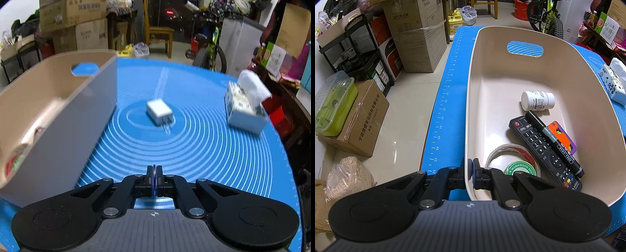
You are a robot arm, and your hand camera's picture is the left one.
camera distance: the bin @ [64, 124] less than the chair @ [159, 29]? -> Yes.
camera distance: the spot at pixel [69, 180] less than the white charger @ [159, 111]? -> Yes.
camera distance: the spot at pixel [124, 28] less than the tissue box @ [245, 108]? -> No.
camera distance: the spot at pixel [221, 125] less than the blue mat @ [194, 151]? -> No.
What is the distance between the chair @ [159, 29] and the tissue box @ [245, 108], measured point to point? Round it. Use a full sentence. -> The chair @ [159, 29] and the tissue box @ [245, 108] are 75 in apart.
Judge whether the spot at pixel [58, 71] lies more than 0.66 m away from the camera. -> No.
